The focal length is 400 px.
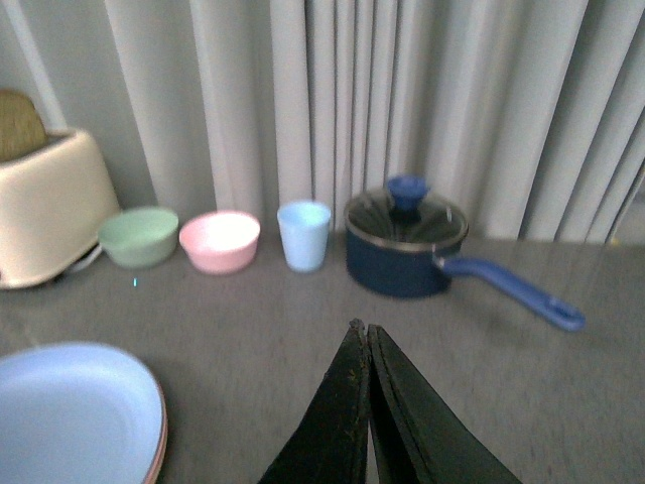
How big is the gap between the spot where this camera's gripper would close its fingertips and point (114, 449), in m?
0.343

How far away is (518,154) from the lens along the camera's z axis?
1.978 feet

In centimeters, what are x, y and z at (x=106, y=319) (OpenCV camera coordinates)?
(-27.4, 9.1, 50.4)

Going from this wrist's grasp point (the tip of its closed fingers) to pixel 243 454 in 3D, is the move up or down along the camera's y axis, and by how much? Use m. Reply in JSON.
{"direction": "down", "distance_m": 0.161}

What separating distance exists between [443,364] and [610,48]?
17.72 inches

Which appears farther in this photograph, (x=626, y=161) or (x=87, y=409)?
(x=626, y=161)

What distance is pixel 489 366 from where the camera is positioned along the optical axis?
0.443 meters

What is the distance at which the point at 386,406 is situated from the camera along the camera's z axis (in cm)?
7.2

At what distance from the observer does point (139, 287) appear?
0.558 meters

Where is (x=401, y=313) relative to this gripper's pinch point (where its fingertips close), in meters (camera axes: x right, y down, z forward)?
(0.094, 0.063, 0.418)

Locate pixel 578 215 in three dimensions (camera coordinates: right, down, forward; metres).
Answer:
(0.419, -0.052, 0.651)

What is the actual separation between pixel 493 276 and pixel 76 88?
2.120 ft

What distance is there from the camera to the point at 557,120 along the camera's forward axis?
0.582 metres

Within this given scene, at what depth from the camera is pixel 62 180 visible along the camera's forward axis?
55.4 cm

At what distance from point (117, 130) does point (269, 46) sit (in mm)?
300

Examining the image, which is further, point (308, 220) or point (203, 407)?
point (308, 220)

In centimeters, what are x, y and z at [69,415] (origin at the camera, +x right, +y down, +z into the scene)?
(-23.7, 15.8, 37.1)

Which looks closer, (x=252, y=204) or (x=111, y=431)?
(x=111, y=431)

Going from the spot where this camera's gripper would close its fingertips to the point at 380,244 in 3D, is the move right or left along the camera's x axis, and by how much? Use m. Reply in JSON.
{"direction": "right", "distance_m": 0.064}

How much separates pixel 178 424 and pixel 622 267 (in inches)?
25.67

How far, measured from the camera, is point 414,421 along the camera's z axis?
0.218ft

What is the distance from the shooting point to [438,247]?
1.624 ft

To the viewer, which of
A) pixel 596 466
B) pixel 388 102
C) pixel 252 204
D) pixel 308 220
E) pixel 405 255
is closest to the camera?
pixel 596 466

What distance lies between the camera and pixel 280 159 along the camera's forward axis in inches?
25.01

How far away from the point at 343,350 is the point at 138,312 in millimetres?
496

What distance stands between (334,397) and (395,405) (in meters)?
0.011

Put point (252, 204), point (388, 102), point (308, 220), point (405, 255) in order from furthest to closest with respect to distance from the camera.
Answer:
point (252, 204)
point (308, 220)
point (388, 102)
point (405, 255)
